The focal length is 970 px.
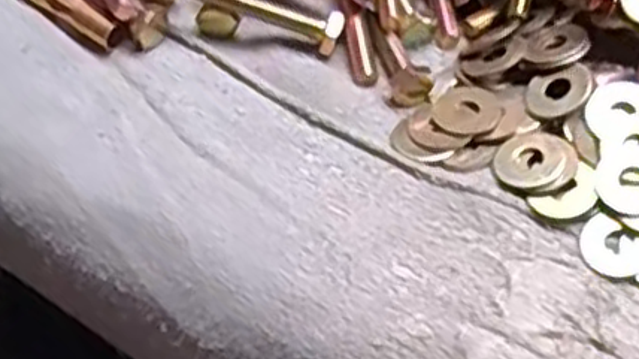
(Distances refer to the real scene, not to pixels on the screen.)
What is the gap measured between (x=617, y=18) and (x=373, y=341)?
0.13 metres

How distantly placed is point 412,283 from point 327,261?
0.03 meters

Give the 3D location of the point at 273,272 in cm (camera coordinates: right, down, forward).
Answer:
(-1.3, 2.7, 28.2)

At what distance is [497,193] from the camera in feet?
0.96

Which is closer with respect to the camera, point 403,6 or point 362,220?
point 362,220

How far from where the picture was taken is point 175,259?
0.29 metres

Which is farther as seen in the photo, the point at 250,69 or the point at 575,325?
the point at 250,69

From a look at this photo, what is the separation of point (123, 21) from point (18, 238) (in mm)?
80

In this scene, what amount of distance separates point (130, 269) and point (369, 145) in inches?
3.33

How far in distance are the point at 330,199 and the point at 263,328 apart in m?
0.04

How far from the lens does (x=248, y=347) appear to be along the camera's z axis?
0.28m

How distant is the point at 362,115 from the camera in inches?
12.44

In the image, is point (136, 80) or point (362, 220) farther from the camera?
point (136, 80)

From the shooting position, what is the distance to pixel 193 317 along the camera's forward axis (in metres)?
0.29

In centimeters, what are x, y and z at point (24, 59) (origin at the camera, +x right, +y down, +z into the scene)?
(-9.9, -4.0, 32.9)

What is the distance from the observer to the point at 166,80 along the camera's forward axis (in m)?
0.33

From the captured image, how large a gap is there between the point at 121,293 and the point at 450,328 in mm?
105

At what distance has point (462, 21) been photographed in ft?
1.11

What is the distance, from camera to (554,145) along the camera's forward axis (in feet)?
0.98

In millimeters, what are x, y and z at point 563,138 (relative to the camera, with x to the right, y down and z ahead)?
(75, -12, 300)

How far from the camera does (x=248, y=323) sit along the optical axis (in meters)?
0.28
